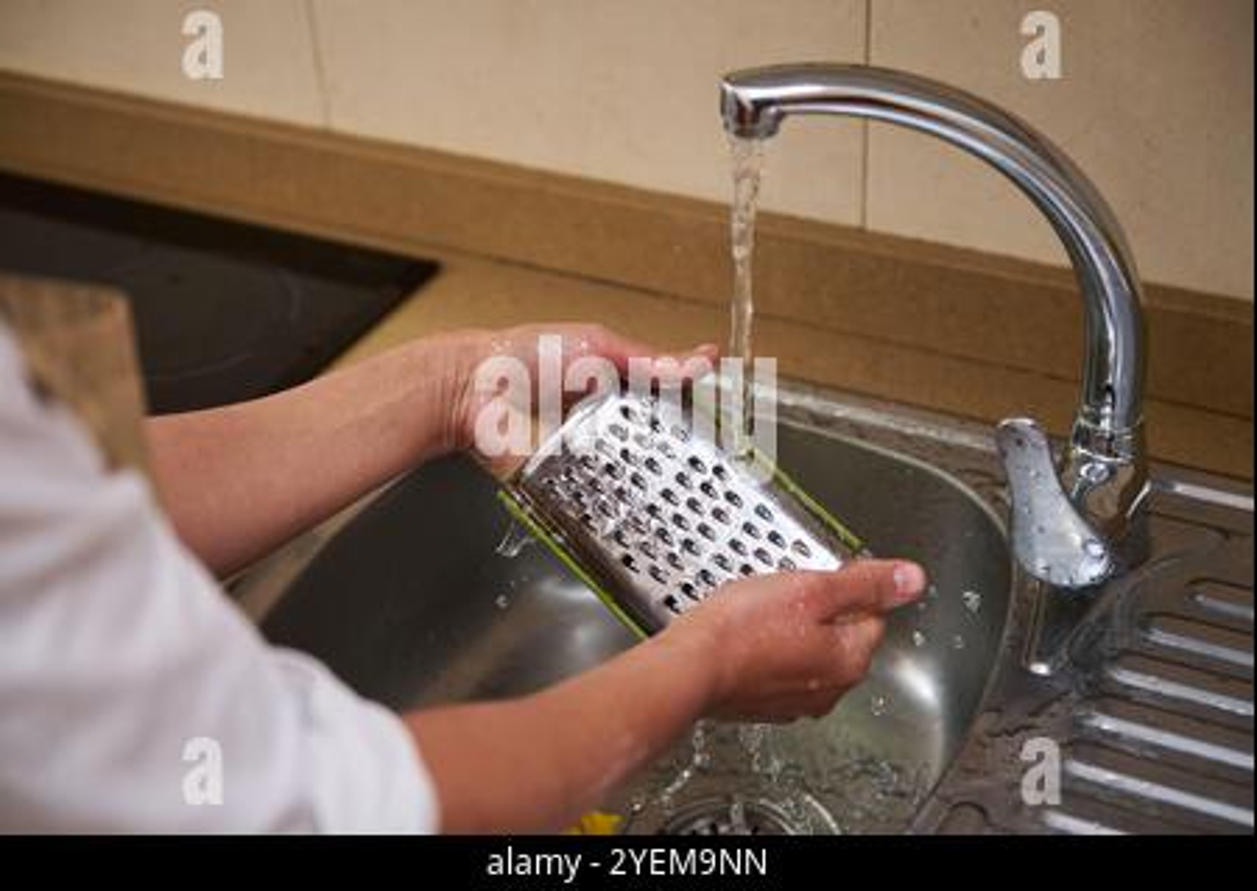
Determine whether the metal grater at pixel <666, 509> is positioned at a distance of less than 2.7ft from the camera.
no

Give me the depth of the stainless steel sink at pixel <554, 627>. I need it in feet. No need to be exact. Number only.
5

ok so the faucet handle lever at pixel <1048, 515> and the point at <311, 752>, which one is further away from the camera in this shot
faucet handle lever at pixel <1048, 515>

Report the depth value at the point at <615, 389>. I need it in feet. No need to be exact. Number only.
4

Please tell me the depth of the point at <493, 180> as seen from the camera. I need it in feet. No need to be exact. Number only.
5

Along the viewing direction, how far away is the point at <772, 386>, in feet? No need to be exact. Number only.
5

